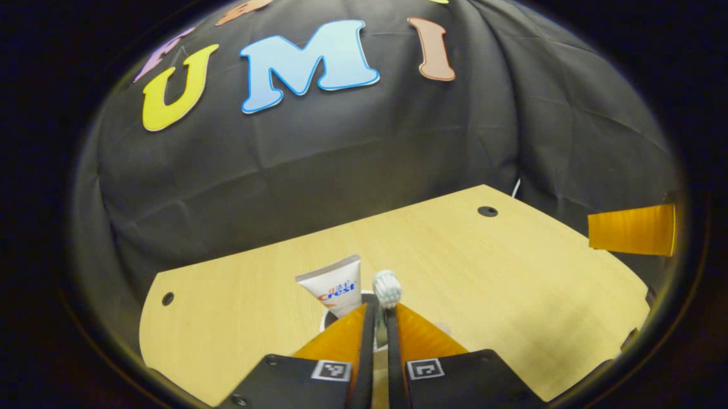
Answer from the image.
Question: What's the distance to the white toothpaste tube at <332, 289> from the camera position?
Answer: Roughly 6 in.

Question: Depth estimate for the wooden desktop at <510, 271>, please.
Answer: Roughly 12 in.

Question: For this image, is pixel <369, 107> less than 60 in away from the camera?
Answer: Yes.

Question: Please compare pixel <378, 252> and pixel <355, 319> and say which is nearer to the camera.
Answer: Pixel <355, 319>.

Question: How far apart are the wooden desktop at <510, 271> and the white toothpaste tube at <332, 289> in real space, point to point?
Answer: Roughly 14 in.

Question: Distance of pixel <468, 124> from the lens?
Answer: Roughly 27 in.

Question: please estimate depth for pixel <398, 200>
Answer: Roughly 29 in.

